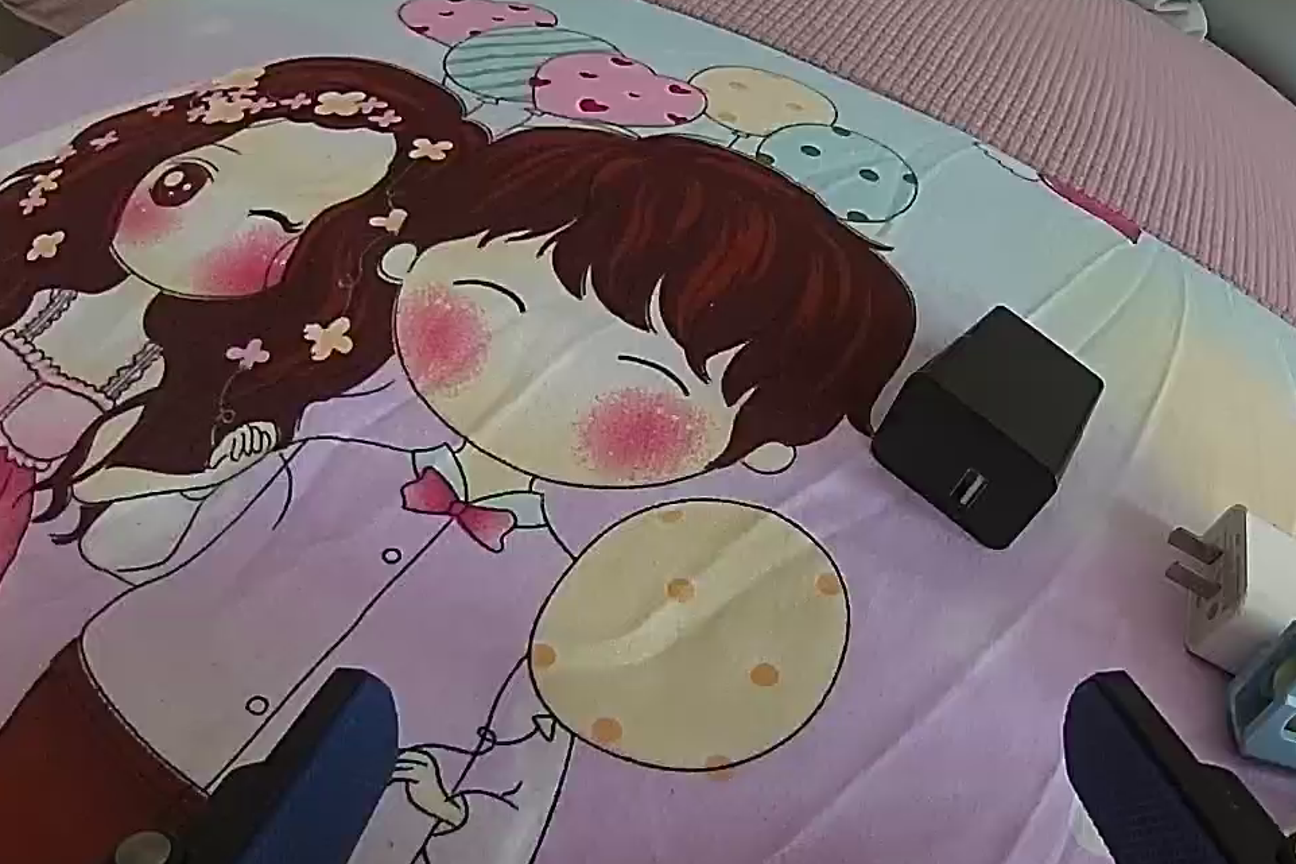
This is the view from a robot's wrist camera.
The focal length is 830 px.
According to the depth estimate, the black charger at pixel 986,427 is 18cm from the camera.
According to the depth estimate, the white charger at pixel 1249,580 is 17cm from the camera.
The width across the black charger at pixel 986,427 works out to 4cm.
